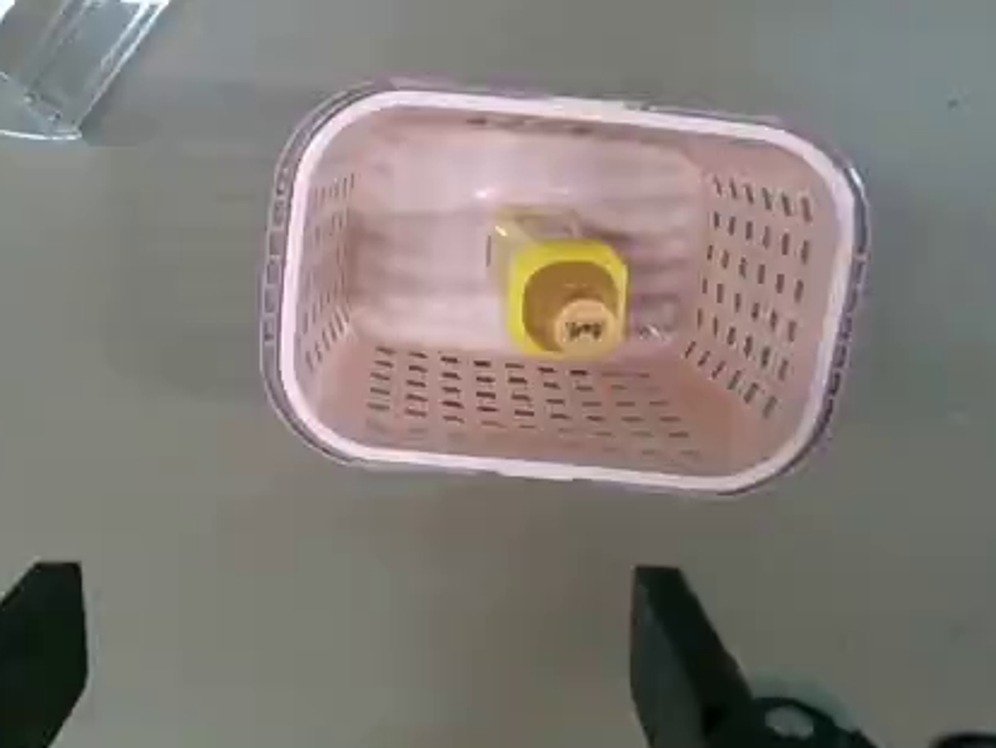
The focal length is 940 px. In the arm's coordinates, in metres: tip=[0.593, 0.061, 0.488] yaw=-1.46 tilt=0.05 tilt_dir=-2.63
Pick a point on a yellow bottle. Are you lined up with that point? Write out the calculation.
Yellow bottle: at (561, 282)
Where the gripper would land: (399, 230)
Gap right in the picture ≈ 0.081 m
Gap up in the picture ≈ -0.004 m
Picture right, in the arm's axes = (cos(yaw), sin(yaw)) = (cos(-1.46), sin(-1.46)) = (0.111, -0.994)
Picture up, in the arm's axes = (-sin(yaw), cos(yaw)) = (0.994, 0.111)
Move = gap right * picture right + gap up * picture up = 0.081 * (0.111, -0.994) + (-0.004) * (0.994, 0.111) = (0.005, -0.081) m
New position = tip + move = (0.593, 0.061) + (0.005, -0.081) = (0.598, -0.020) m
Distance to move = sqrt(0.005^2 + (-0.081)^2) = 0.081 m
Lined up (within 0.02 m)? 0.081 >= 0.02, so no
